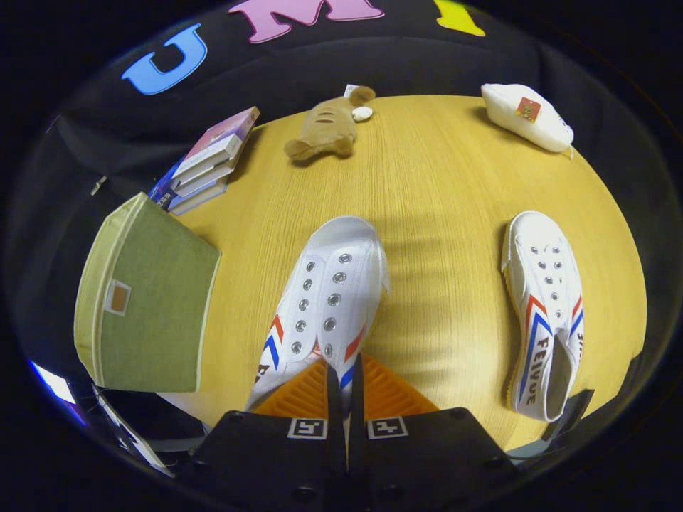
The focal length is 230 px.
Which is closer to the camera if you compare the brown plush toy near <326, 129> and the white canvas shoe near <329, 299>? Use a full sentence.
Between the brown plush toy near <326, 129> and the white canvas shoe near <329, 299>, the lens is nearest to the white canvas shoe.
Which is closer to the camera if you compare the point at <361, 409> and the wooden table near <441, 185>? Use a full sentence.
Between the point at <361, 409> and the wooden table near <441, 185>, the lens is nearest to the point at <361, 409>.
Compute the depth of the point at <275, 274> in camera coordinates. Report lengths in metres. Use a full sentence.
In camera coordinates, the point at <275, 274> has a depth of 0.291 m.
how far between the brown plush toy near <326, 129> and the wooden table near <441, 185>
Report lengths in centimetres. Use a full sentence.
The direct distance between the brown plush toy near <326, 129> and the wooden table near <441, 185> works out to 21.3 cm.
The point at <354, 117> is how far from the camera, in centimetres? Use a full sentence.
The distance from the camera to the point at <354, 117> is 40.1 cm.
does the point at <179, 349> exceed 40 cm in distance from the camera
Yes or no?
no
